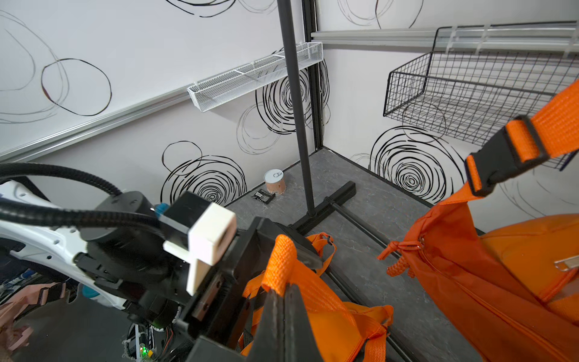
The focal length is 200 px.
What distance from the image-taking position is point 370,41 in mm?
561

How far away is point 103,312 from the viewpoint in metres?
0.555

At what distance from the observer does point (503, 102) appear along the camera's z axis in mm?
411

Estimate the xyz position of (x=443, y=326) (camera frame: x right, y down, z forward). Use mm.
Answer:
(328, 278, 413)

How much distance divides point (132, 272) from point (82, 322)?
0.595 meters

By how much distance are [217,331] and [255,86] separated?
584 mm

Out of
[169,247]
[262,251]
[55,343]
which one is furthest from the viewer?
[55,343]

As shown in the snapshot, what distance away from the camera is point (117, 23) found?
1.531 ft

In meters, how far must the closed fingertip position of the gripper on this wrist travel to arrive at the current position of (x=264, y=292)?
0.433

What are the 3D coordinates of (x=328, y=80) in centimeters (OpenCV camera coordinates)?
(17.9, -36.8, 80.0)

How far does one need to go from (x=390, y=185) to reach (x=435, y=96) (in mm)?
303

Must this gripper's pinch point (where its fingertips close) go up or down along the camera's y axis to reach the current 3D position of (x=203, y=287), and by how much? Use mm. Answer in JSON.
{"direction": "down", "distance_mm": 41}

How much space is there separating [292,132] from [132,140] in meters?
0.576

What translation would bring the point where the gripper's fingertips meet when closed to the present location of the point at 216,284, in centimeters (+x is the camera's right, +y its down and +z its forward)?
(-6.5, 4.2, 9.7)

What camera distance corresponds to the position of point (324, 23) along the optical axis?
0.695 metres

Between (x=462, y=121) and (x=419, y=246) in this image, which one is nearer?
(x=419, y=246)

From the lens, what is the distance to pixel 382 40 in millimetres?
534

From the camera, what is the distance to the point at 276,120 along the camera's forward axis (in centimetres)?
82.1

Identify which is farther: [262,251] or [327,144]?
[327,144]

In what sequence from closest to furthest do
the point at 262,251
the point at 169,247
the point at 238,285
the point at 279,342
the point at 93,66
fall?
the point at 279,342 < the point at 169,247 < the point at 238,285 < the point at 262,251 < the point at 93,66

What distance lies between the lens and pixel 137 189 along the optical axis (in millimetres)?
646

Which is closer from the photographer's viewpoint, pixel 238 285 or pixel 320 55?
pixel 238 285

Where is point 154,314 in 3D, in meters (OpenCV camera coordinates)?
(-0.286, 0.277, 0.447)

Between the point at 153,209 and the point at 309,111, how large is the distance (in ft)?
2.615

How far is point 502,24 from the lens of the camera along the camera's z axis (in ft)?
1.136

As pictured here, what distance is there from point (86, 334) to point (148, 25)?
750mm

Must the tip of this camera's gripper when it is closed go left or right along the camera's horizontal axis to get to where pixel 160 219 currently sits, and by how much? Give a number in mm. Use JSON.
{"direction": "left", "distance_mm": 85}
